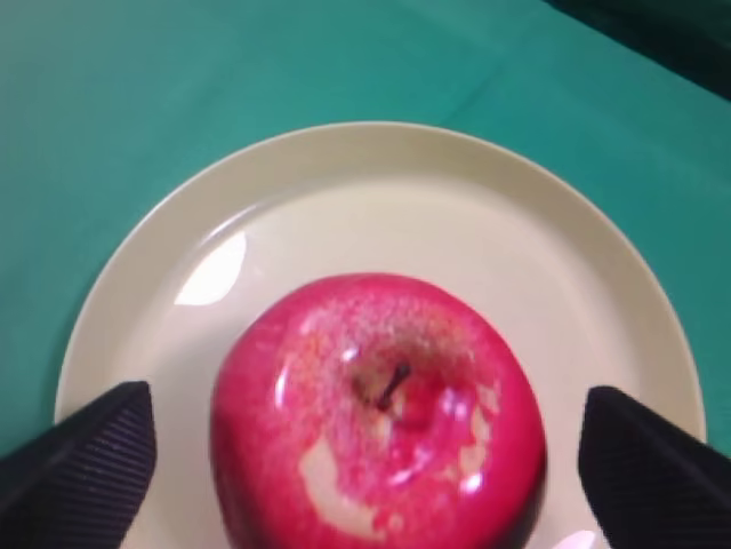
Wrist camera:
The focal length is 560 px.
### What's the 3D distance the surface at [318, 86] to the surface at [361, 396]?
17.4 cm

### What depth would a depth sensor at the camera report for the surface at [556, 73]?
25.7 cm

### Give me the depth of the surface at [685, 317].
20.0 cm

